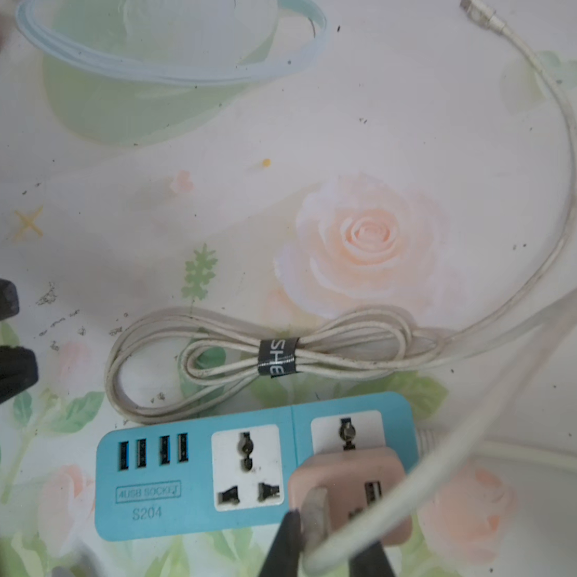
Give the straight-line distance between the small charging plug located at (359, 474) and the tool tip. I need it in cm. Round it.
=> 2
